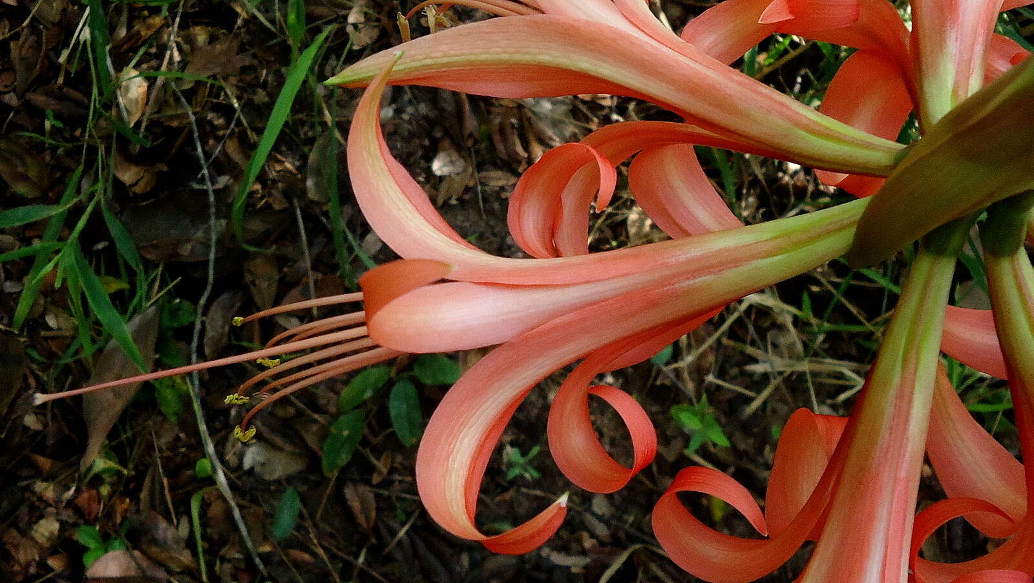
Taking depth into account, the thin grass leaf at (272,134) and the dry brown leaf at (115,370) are 85 mm apart.
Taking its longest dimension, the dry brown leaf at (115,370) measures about 47 mm.
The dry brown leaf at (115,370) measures 12 mm across.
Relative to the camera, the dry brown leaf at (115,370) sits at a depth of 252 mm.
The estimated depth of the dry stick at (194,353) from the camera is 255 mm.
